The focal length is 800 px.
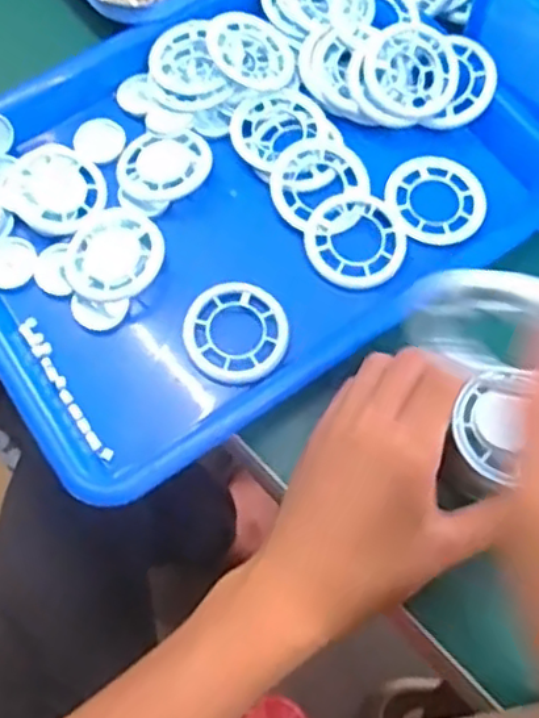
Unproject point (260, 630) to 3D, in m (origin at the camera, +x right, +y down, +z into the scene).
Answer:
(-0.004, 0.118, 0.359)

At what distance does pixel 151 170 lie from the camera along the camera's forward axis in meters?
0.469

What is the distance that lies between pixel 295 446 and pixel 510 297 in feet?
0.555

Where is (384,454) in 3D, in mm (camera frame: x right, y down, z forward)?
(51, 42, 369)

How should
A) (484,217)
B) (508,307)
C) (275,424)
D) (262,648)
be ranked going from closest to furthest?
(508,307), (262,648), (275,424), (484,217)

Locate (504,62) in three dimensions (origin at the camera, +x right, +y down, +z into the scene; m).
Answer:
(0.140, -0.177, 0.477)

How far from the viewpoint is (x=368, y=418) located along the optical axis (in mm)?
387

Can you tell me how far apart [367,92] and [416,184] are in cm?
6.3

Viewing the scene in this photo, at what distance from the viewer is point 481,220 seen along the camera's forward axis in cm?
47.4

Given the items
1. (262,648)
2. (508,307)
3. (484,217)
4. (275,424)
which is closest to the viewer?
(508,307)

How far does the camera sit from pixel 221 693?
35.7cm

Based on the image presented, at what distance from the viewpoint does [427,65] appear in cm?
48.3

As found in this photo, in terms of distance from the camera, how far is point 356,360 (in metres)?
0.422

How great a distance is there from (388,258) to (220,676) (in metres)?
0.236

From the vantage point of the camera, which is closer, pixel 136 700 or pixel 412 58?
pixel 136 700

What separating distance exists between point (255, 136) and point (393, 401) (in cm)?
19.4

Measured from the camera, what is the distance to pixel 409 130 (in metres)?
0.490

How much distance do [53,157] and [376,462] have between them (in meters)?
0.263

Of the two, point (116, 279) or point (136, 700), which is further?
point (116, 279)

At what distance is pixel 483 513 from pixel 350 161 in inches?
8.70

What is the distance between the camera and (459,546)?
36.9 cm

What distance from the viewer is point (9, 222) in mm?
460

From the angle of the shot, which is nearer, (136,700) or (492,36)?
(136,700)
